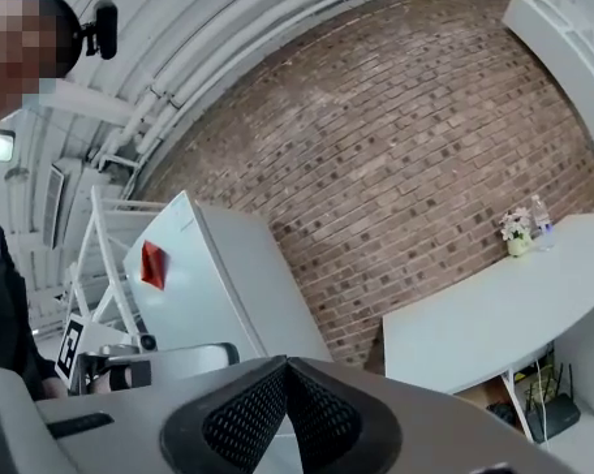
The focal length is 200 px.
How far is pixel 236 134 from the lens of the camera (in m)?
1.194

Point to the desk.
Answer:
[521,301]

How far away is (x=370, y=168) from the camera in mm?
939

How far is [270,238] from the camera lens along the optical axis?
1021mm

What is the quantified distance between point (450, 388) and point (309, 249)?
32.90 inches

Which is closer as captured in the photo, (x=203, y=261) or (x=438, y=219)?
(x=203, y=261)

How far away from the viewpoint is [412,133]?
867mm

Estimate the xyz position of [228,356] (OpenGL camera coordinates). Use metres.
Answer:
(-0.051, -0.089, -0.127)

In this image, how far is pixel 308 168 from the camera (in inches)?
41.08

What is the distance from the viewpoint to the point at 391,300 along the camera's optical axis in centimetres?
89.9

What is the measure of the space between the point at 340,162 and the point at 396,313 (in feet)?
2.638

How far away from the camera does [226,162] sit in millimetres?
1222

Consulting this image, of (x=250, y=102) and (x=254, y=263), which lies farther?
(x=250, y=102)

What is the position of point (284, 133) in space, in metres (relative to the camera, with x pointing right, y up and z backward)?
(-0.067, 0.603, -1.086)

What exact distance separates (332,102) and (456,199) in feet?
2.669

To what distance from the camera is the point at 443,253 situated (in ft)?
2.692

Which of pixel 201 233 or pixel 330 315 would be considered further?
pixel 330 315

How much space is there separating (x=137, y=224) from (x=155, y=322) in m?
0.724
